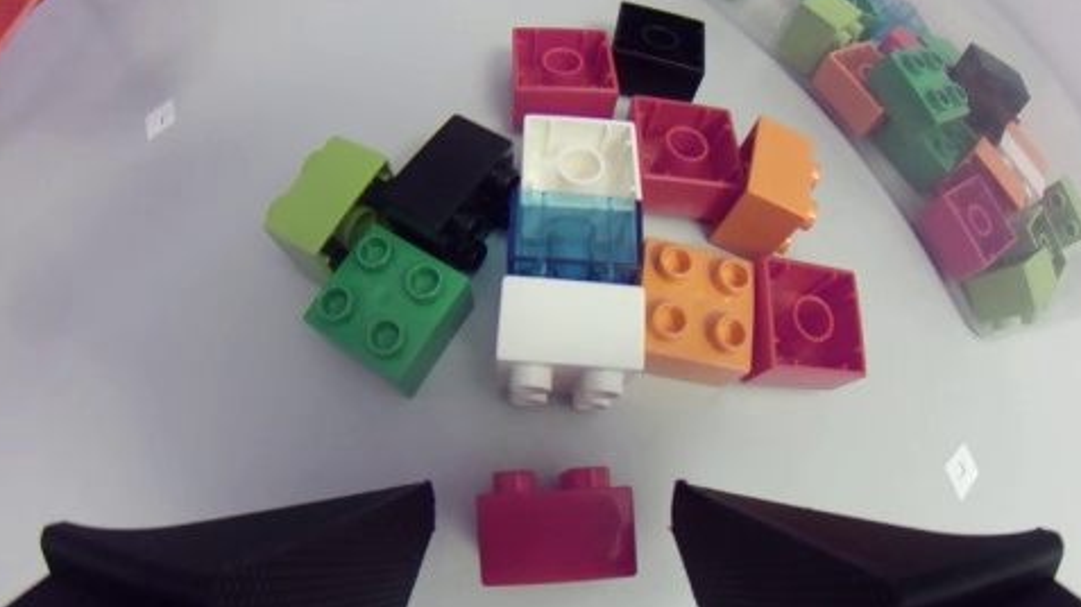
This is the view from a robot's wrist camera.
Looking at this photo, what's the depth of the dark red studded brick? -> About 0.099 metres.
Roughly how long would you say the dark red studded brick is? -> About 0.031 metres.
